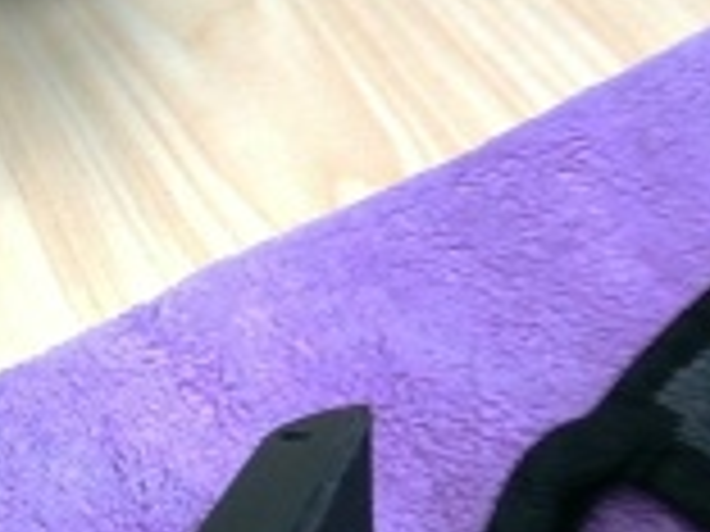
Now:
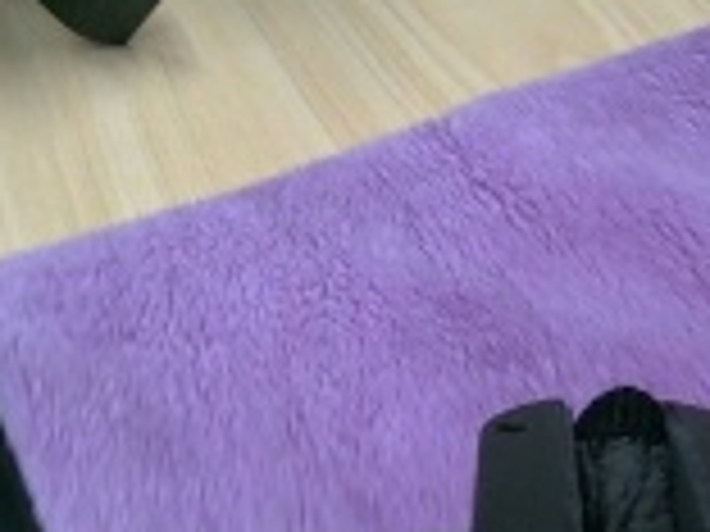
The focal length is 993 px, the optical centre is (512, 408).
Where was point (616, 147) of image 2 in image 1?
[354, 318]
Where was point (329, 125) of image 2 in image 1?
[71, 293]
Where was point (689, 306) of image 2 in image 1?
[421, 524]
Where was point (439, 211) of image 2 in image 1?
[138, 420]
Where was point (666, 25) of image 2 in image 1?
[465, 129]
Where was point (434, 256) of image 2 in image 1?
[129, 479]
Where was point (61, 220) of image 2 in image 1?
out of view
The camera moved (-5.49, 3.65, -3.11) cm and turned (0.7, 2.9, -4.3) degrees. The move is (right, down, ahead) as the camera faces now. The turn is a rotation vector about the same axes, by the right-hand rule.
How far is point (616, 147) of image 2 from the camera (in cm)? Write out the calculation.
In image 1: (354, 318)
Lens distortion: small
Corrected for the turn = (354, 318) rotated by (-0.7, -2.9, 4.3) degrees = (309, 316)
Parallax in x = 309 - 616 = -307 px
Pixels from centre = 309 - 512 = -203 px
Depth = (focal length × move right - pixels from centre × move ahead) / parallax = (993 × (-5.49) - (-203) × (-3.11)) / (-307) = (-5451.57 - 631.33) / (-307) = -6082.9 / (-307) = 19.8 cm
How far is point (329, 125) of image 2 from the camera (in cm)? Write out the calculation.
In image 1: (71, 293)
Lens distortion: small
Corrected for the turn = (71, 293) rotated by (-0.7, -2.9, 4.3) degrees = (20, 267)
Parallax in x = 20 - 329 = -309 px
Pixels from centre = 20 - 512 = -492 px
Depth = (focal length × move right - pixels from centre × move ahead) / parallax = (993 × (-5.49) - (-492) × (-3.11)) / (-309) = (-5451.57 - 1530.12) / (-309) = -6981.69 / (-309) = 22.6 cm
